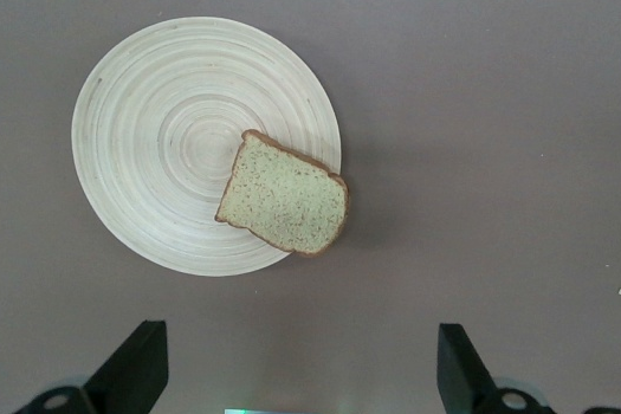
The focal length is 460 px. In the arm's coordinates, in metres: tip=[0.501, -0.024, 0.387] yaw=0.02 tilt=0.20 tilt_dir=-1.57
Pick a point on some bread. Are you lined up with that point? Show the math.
Bread: pixel (284, 195)
Spot straight below the gripper: (325, 124)
Error right in the picture ~ -0.047 m
Error up in the picture ~ -0.077 m
Picture right, in the arm's axes = (cos(yaw), sin(yaw)) = (cos(0.02), sin(0.02)) = (1.000, 0.020)
Picture up, in the arm's axes = (-sin(yaw), cos(yaw)) = (-0.020, 1.000)
Move = error right * picture right + error up * picture up = -0.047 * (1.000, 0.020) + (-0.077) * (-0.020, 1.000) = (-0.045, -0.078) m
Target = tip + move = (0.501, -0.024) + (-0.045, -0.078) = (0.456, -0.102) m
Distance to move = sqrt((-0.045)**2 + (-0.078)**2) = 0.090 m
Lined up (within 0.02 m)? 0.090 >= 0.02, so no
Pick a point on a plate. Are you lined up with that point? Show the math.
Plate: pixel (166, 107)
Spot straight below the gripper: (325, 124)
Error right in the picture ~ -0.182 m
Error up in the picture ~ 0.020 m
Picture right, in the arm's axes = (cos(yaw), sin(yaw)) = (cos(0.02), sin(0.02)) = (1.000, 0.020)
Picture up, in the arm's axes = (-sin(yaw), cos(yaw)) = (-0.020, 1.000)
Move = error right * picture right + error up * picture up = -0.182 * (1.000, 0.020) + 0.020 * (-0.020, 1.000) = (-0.182, 0.016) m
Target = tip + move = (0.501, -0.024) + (-0.182, 0.016) = (0.319, -0.008) m
Distance to move = sqrt((-0.182)**2 + 0.016**2) = 0.183 m
Lined up (within 0.02 m)? 0.183 >= 0.02, so no
